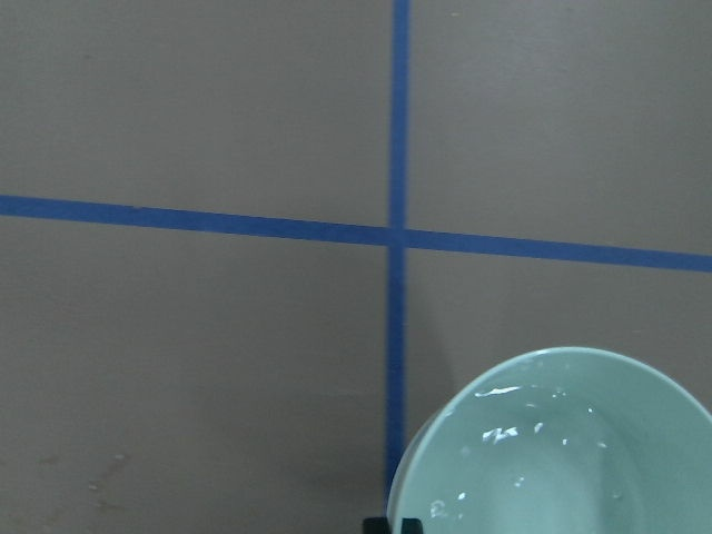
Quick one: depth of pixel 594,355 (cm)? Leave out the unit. 19.4
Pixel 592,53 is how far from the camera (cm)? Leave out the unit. 31.2
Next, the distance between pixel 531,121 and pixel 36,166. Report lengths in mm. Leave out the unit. 269
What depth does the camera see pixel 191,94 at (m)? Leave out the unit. 0.275
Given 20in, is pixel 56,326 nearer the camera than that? yes
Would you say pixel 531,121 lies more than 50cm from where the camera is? no
